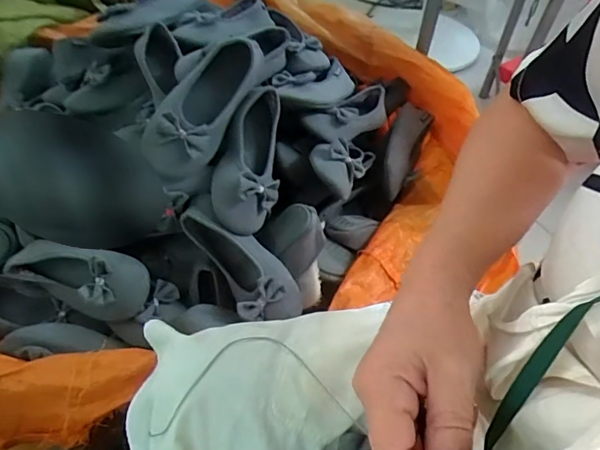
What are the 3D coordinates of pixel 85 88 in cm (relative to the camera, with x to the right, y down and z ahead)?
(-37.6, -24.0, 82.4)

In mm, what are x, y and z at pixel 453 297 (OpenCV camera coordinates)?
(89, 42, 274)

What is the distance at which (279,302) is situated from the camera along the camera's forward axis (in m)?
0.67

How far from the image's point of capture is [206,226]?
68.0cm

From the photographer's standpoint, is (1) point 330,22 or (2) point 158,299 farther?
(1) point 330,22

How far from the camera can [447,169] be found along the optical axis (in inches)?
39.51

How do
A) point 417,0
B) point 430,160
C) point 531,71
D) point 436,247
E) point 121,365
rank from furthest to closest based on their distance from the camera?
1. point 417,0
2. point 430,160
3. point 121,365
4. point 531,71
5. point 436,247

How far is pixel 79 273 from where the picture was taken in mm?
740

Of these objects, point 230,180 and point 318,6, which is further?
point 318,6

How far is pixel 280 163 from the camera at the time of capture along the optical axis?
32.87 inches

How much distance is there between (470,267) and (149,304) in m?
0.53

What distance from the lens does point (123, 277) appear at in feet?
2.25

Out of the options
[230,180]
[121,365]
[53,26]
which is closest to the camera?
[121,365]

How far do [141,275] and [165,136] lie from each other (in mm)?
207

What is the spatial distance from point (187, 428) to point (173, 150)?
41.4 centimetres

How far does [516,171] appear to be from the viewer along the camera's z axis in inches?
12.80

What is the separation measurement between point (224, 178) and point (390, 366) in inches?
18.69

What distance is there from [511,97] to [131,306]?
57.0 centimetres

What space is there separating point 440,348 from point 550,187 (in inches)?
6.30

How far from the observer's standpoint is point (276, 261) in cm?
70.9

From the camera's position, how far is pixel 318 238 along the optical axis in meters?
0.73

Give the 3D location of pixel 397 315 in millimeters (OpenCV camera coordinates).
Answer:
(58, 54, 278)

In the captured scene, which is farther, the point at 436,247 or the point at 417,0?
the point at 417,0
